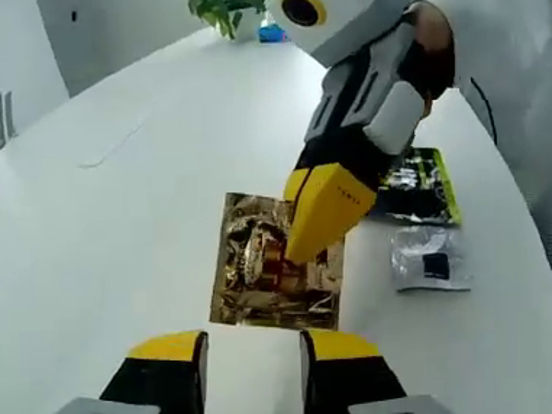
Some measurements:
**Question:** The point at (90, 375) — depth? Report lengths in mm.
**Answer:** 172

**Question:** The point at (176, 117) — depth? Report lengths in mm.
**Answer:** 506

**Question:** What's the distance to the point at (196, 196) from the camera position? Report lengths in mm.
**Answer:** 321

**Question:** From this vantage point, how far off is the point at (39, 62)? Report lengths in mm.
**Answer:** 2013

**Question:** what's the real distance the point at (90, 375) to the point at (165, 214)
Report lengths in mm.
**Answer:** 180

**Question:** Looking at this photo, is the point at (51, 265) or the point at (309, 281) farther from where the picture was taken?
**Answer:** point at (51, 265)

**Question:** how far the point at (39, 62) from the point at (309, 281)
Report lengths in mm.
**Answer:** 3211

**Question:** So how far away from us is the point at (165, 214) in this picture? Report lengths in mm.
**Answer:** 305

